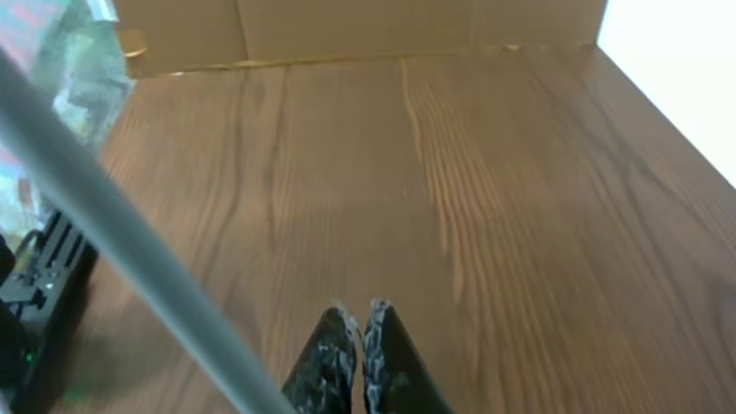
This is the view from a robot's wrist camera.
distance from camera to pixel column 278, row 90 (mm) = 809
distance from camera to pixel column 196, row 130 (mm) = 736
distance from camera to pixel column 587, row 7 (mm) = 830
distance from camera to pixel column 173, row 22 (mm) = 812
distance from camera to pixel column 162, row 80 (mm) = 850
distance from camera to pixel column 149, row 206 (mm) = 620
